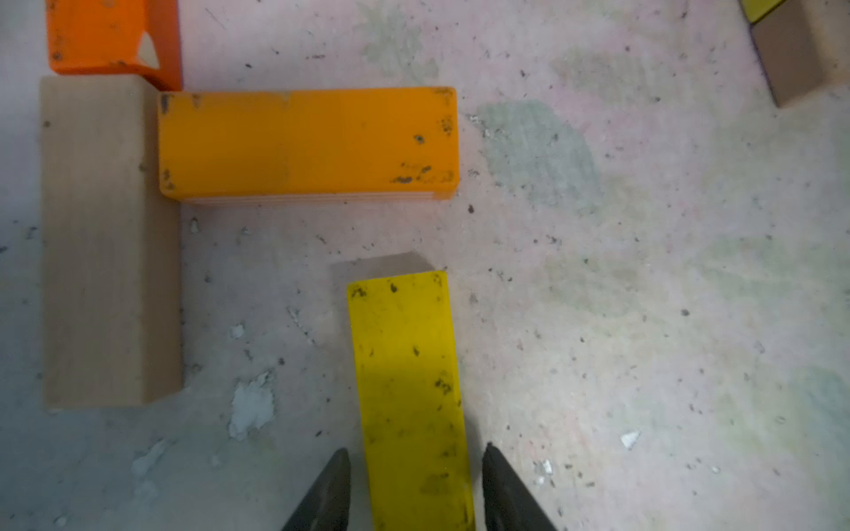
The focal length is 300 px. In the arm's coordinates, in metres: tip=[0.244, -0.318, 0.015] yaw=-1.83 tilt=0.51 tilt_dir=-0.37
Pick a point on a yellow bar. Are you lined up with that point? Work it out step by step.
Yellow bar: at (409, 367)
Where the gripper would land: (416, 451)
Offset right in the picture ≈ -0.003 m
Offset up in the picture ≈ 0.028 m
Picture right, in the arm's axes = (cos(yaw), sin(yaw)) = (cos(-1.83), sin(-1.83)) = (-0.256, -0.967)
Picture up, in the arm's axes = (-sin(yaw), cos(yaw)) = (0.967, -0.256)
Move = offset right * picture right + offset up * picture up = -0.003 * (-0.256, -0.967) + 0.028 * (0.967, -0.256) = (0.028, -0.004) m
Goal = tip + move = (0.244, -0.318) + (0.028, -0.004) = (0.272, -0.322) m
Distance to move = sqrt(0.028^2 + (-0.004)^2) = 0.028 m
Lined up (within 0.02 m)? 0.028 >= 0.02, so no
